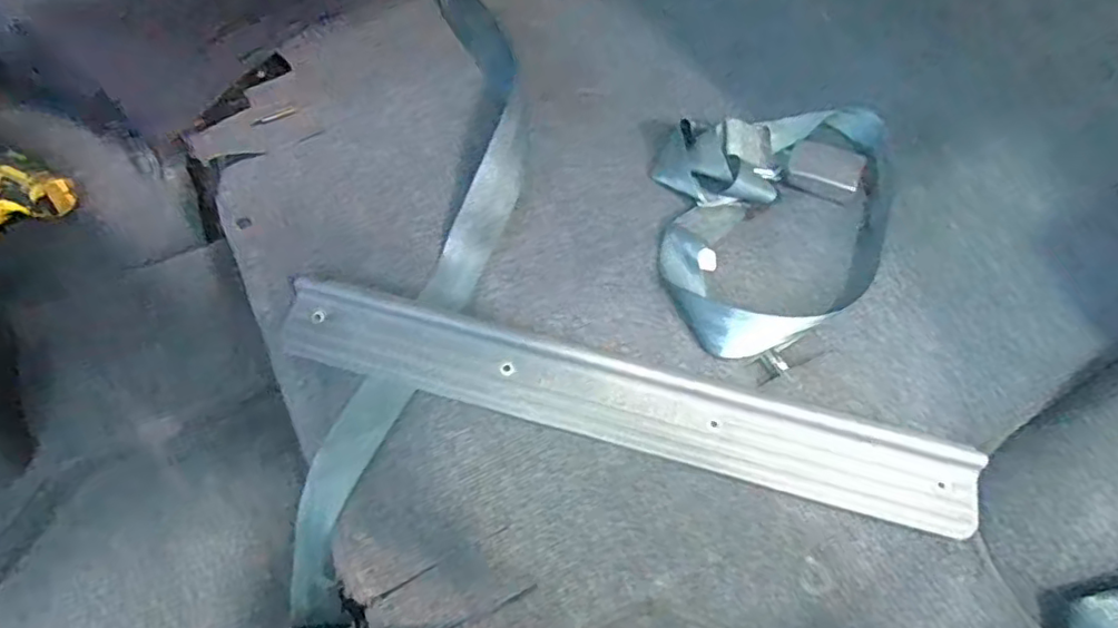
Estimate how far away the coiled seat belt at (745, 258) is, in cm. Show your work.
Edge pixels: (768, 119), (767, 352)
Real size ≈ 23.0 cm
Size in pixels = √((768 − 767)² + (352 − 119)²) = 233 px
Focal length ≈ 650 px
Distance from the camera = focal length × real size ÷ size in pixels = 650 × 23.0 ÷ 233 = 64.2 cm
